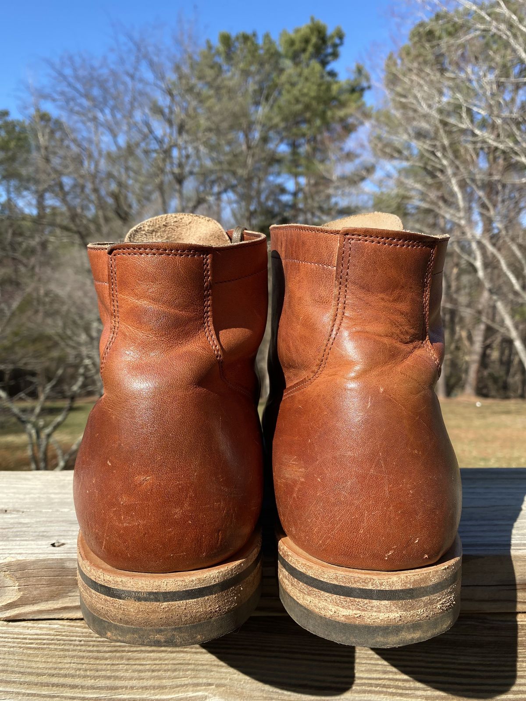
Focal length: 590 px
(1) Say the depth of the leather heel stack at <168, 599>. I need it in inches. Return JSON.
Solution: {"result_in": 8.7}
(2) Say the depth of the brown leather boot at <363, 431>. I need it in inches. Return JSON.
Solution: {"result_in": 9.4}
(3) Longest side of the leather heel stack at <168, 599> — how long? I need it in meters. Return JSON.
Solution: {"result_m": 0.068}
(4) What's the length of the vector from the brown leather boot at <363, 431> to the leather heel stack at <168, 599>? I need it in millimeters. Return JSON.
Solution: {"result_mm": 100}
